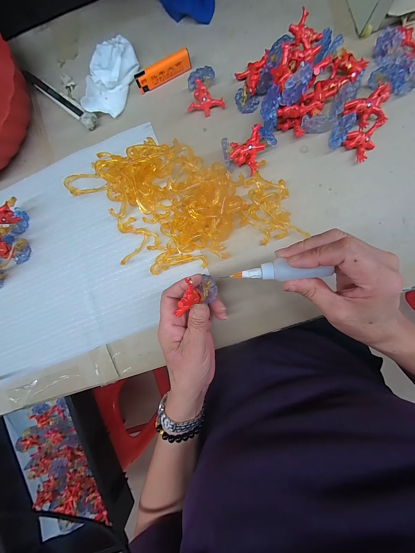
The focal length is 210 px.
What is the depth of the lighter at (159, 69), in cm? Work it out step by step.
Edges: (137, 85), (189, 57)
Real size ≈ 8.3 cm
Size in pixels = √((189 - 137)² + (85 - 57)²) = 59 px
Depth = focal length · real size / size in pixels = 210 · 8.3 / 59 = 29.5 cm
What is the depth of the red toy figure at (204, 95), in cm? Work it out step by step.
Edges: (206, 65), (206, 117)
Real size ≈ 7.0 cm
Size in pixels = 117 - 65 = 52 px
Depth = focal length · real size / size in pixels = 210 · 7.0 / 52 = 28.3 cm
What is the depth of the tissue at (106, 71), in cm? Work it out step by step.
Edges: (119, 34), (93, 113)
Real size ≈ 11.9 cm
Size in pixels = √((119 - 93)² + (113 - 34)²) = 83 px
Depth = focal length · real size / size in pixels = 210 · 11.9 / 83 = 30.1 cm
